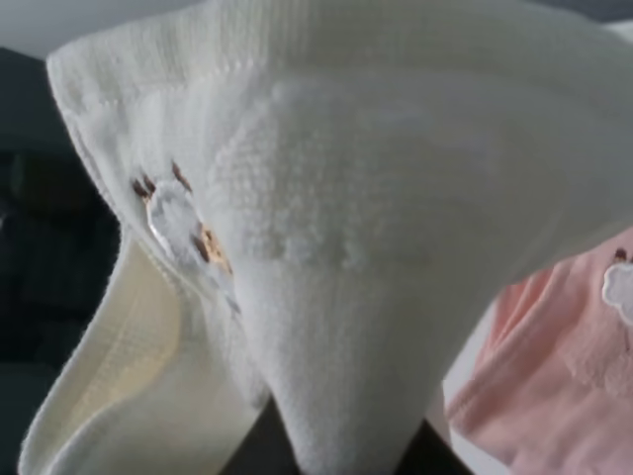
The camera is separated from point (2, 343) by 59.3 in.
